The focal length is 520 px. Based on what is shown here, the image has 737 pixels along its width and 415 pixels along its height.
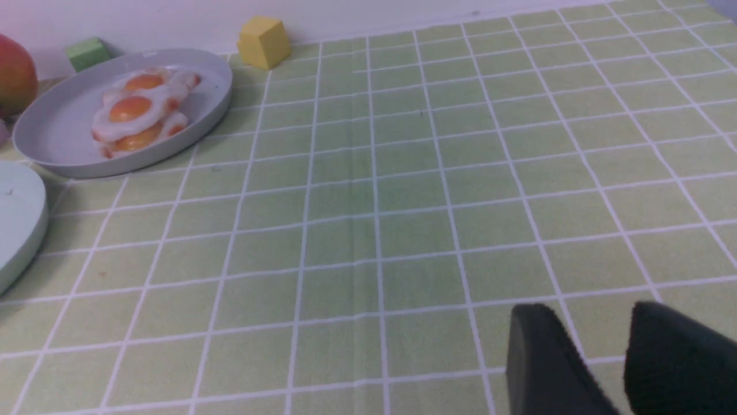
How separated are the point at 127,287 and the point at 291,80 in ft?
0.82

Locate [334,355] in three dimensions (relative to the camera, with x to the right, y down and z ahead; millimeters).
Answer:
(-23, 72, 273)

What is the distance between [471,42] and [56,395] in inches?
16.98

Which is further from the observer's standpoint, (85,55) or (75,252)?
(85,55)

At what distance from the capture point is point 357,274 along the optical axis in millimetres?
311

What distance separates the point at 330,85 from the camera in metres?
0.48

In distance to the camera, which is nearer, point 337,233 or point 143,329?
point 143,329

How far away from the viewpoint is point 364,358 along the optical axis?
0.884 ft

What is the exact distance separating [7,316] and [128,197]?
0.11 meters

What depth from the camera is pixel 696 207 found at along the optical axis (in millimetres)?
315

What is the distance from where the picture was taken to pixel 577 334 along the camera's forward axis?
0.868 feet

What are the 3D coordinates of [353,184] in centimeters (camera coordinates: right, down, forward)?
(-1.8, -2.3, 37.0)

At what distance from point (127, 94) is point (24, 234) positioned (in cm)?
16.8

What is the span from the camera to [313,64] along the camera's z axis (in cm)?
50.9

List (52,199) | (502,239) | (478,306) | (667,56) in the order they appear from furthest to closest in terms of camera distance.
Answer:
(667,56), (52,199), (502,239), (478,306)

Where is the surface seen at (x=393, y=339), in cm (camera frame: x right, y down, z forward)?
(0.7, 6.5, 27.5)

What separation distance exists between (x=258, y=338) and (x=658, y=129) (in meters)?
0.31

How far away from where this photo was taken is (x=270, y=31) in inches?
19.58

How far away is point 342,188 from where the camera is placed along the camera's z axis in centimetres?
37.0

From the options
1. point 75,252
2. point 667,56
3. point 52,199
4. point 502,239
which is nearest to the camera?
point 502,239

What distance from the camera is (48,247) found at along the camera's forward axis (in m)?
0.36

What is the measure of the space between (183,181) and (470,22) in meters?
0.33

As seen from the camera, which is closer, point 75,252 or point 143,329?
point 143,329
